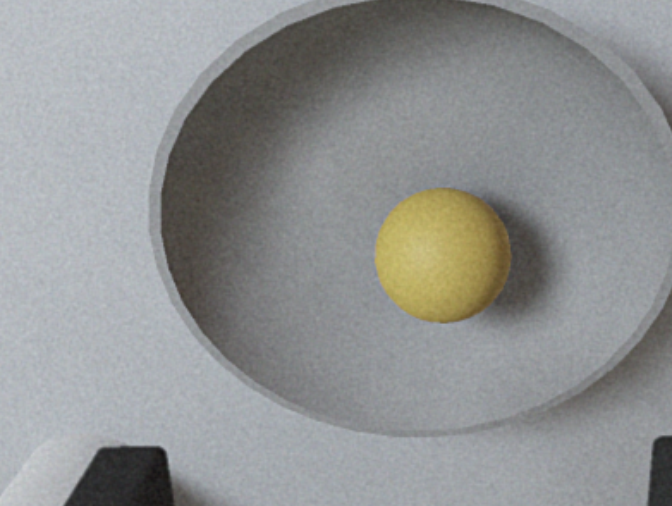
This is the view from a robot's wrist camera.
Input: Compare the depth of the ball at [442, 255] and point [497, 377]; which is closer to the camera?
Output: the ball at [442, 255]
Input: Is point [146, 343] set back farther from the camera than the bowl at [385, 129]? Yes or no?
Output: yes
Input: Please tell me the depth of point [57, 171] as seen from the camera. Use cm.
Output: 22.6 cm
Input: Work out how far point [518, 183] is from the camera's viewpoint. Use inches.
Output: 8.3 in
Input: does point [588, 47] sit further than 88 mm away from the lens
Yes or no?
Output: yes
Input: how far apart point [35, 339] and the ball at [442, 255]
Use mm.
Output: 150 mm
